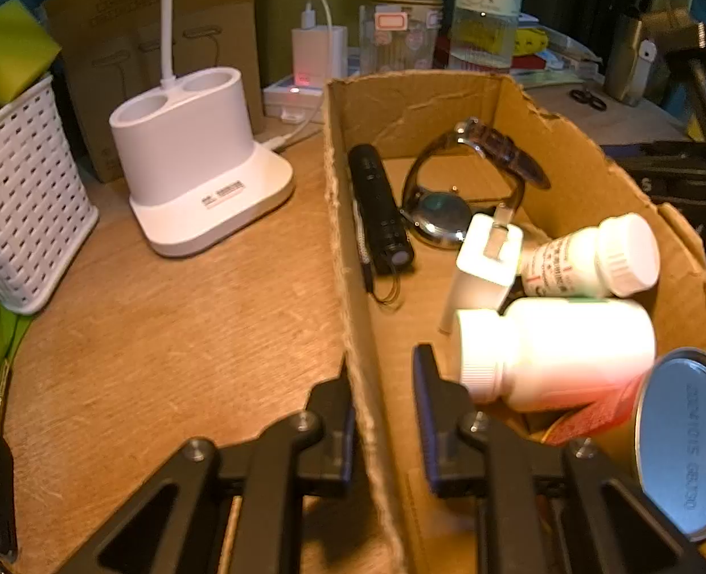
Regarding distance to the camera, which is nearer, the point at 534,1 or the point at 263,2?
the point at 263,2

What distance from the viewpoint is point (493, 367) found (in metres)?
0.105

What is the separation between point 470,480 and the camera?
0.065 m

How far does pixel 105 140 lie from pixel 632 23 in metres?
0.661

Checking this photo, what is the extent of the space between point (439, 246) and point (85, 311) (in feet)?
0.670

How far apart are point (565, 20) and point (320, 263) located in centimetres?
124.8

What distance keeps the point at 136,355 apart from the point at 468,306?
5.99 inches

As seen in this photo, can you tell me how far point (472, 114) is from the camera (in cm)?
21.1

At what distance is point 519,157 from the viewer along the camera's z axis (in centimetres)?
13.2

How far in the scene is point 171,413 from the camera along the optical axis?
12.8 cm

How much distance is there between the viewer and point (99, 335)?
148mm

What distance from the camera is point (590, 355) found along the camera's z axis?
0.095 m

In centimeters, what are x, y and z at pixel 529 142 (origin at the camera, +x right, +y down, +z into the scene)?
(10.7, -8.8, 18.1)

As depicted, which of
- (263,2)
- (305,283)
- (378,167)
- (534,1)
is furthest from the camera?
(534,1)

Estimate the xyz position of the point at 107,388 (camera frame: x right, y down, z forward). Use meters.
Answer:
(-0.118, 0.049, 0.131)

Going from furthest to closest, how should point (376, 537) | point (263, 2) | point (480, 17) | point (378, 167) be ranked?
point (263, 2), point (480, 17), point (378, 167), point (376, 537)

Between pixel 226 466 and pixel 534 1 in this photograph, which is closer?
pixel 226 466

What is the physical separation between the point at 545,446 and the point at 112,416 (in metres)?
0.166

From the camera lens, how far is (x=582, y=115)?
0.319 m

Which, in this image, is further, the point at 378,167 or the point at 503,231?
the point at 378,167

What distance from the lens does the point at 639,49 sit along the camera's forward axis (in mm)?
284

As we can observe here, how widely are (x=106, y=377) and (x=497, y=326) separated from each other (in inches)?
6.86

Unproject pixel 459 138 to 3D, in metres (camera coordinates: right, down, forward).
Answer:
(0.045, -0.064, 0.135)
